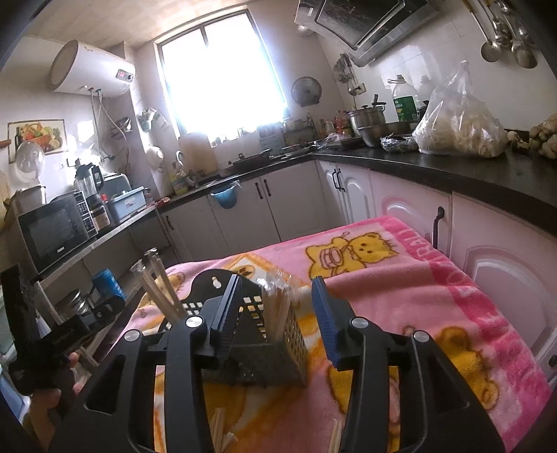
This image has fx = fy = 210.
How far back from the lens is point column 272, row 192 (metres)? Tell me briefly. Maybe 1.52 m.
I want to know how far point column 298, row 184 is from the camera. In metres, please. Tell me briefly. Roughly 1.51 m from the viewpoint.
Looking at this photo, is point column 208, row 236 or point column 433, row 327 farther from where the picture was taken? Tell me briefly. It would be point column 208, row 236.
